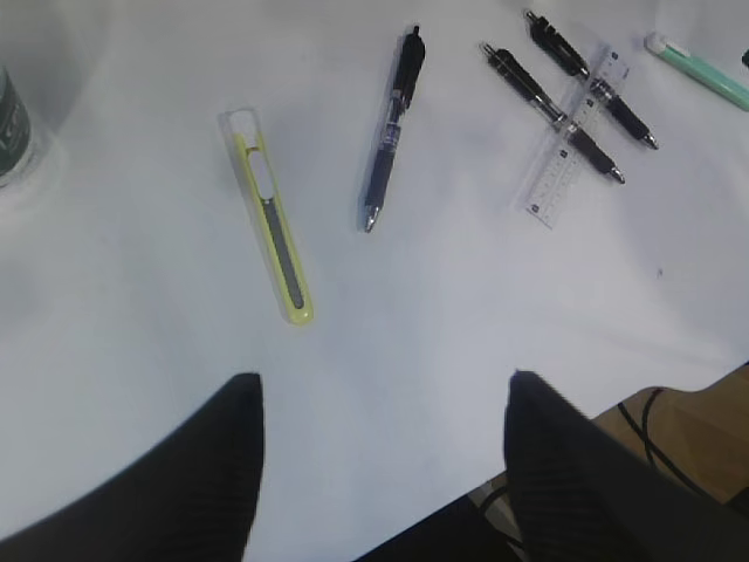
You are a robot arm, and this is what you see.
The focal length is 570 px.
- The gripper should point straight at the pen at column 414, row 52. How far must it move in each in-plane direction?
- Right: 2.2 cm, up: 6.5 cm
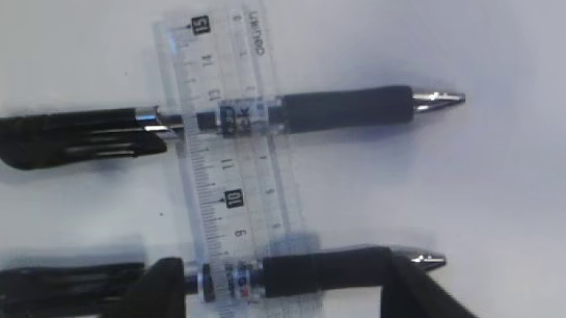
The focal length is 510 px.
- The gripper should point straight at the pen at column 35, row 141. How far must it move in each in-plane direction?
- Left: 7.2 cm, up: 2.4 cm
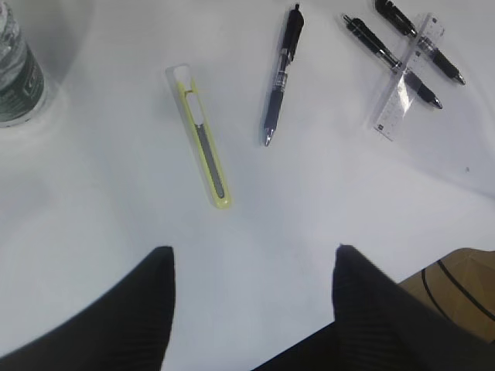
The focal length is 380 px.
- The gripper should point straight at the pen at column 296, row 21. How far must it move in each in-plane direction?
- Right: 4.3 cm, up: 7.7 cm
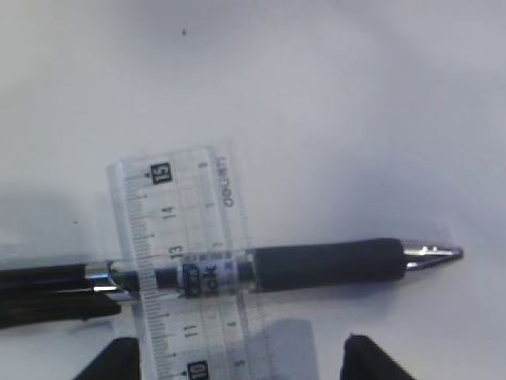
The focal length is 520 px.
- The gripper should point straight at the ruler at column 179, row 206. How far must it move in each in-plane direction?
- Left: 1.6 cm, up: 3.3 cm
